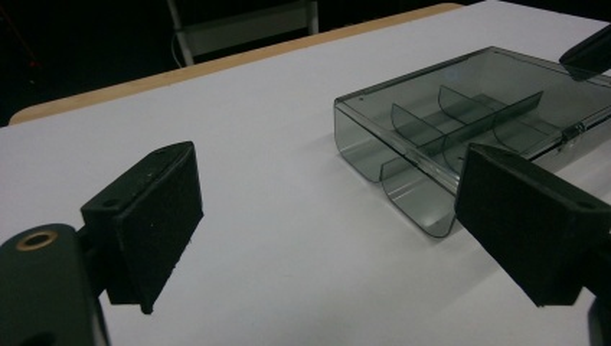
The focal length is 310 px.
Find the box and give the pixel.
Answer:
(463, 137)

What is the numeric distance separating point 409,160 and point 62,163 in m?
0.305

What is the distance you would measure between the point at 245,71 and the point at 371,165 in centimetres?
26.1

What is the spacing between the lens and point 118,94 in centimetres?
43.2

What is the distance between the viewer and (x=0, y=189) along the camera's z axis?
266mm

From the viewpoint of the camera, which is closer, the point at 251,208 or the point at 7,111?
the point at 251,208

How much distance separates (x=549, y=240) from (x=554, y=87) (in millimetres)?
266

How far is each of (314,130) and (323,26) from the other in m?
1.957

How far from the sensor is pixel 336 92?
355 mm

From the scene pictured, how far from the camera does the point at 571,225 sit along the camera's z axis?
0.063m

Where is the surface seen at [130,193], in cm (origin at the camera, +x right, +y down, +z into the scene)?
(-3.9, 0.5, 6.9)

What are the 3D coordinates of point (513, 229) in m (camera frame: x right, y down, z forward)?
(0.052, 0.014, 0.078)

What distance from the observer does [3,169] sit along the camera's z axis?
0.288m

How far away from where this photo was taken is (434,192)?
0.583ft

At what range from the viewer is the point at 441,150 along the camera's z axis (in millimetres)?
243

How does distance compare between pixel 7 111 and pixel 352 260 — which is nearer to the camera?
pixel 352 260

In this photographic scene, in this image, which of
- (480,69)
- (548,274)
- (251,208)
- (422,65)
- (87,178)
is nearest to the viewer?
(548,274)

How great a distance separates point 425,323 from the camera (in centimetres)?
16.0
